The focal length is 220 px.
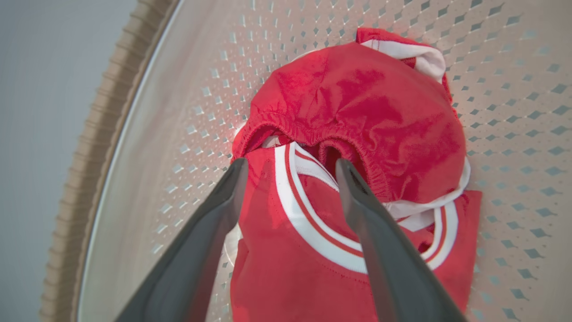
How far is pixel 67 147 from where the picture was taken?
0.781ft

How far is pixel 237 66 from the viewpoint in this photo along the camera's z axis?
14.3 cm

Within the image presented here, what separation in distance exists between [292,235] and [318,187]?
3.5 centimetres

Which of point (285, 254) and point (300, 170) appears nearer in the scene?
point (285, 254)

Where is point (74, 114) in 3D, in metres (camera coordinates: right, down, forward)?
(-0.245, -0.047, 0.241)

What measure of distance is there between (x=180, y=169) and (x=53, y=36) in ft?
0.994

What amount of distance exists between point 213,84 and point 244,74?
2.9 cm

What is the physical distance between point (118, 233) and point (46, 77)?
29.3 centimetres

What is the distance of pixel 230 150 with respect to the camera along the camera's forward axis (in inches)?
6.79

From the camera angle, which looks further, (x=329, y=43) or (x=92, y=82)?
(x=92, y=82)

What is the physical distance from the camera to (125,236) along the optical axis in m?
0.100

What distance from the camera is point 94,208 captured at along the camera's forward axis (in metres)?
0.085

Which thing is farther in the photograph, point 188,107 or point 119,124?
point 188,107

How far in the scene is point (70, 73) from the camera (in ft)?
0.805

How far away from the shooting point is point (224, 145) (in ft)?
0.535

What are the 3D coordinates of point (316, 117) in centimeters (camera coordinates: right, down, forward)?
(2.1, -2.6, 15.3)

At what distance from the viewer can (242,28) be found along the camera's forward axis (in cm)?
12.9
